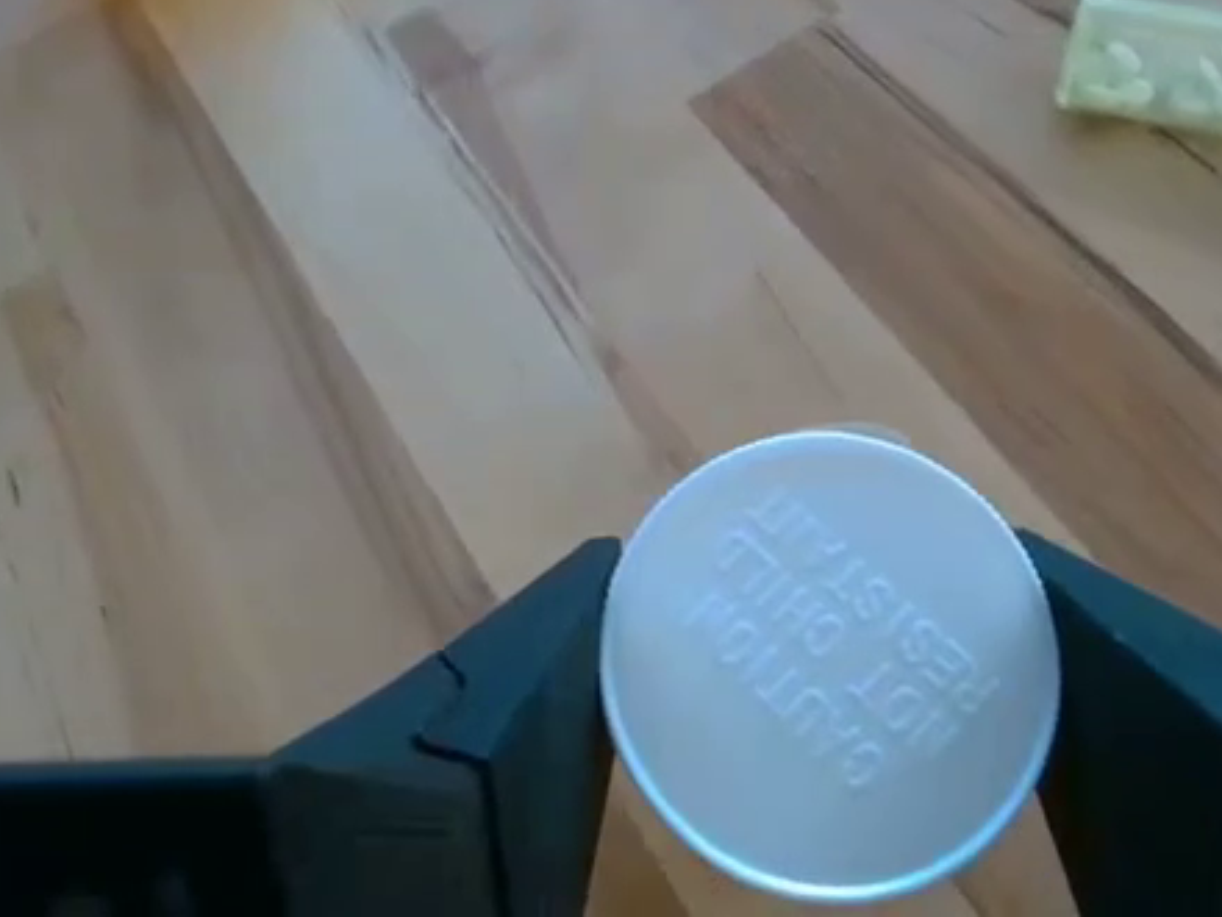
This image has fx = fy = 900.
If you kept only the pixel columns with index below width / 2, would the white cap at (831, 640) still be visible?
no

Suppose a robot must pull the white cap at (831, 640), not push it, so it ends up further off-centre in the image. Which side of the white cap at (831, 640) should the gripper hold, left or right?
right

